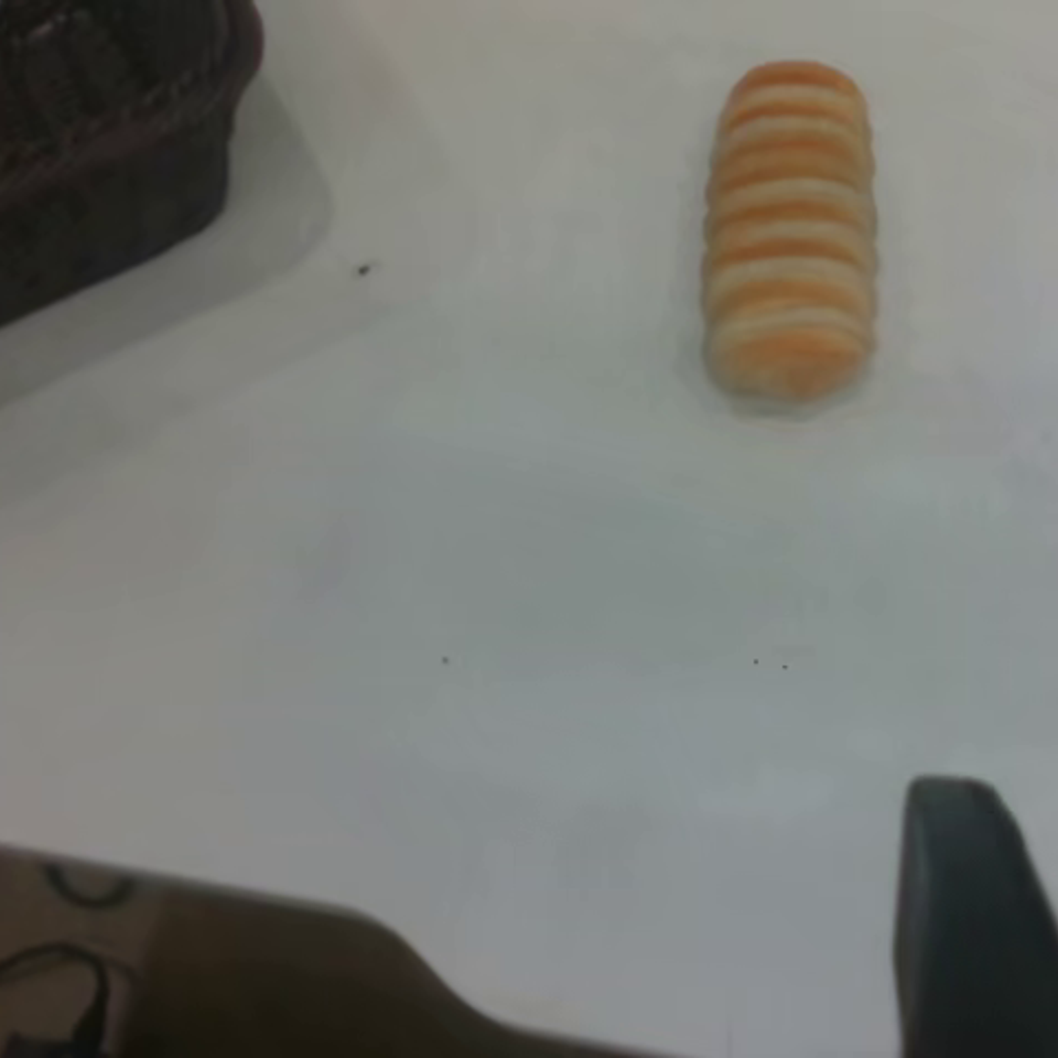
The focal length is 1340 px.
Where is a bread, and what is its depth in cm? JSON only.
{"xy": [790, 232], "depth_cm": 47.8}
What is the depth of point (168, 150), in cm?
46.3
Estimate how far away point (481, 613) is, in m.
0.466
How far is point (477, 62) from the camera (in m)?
0.578
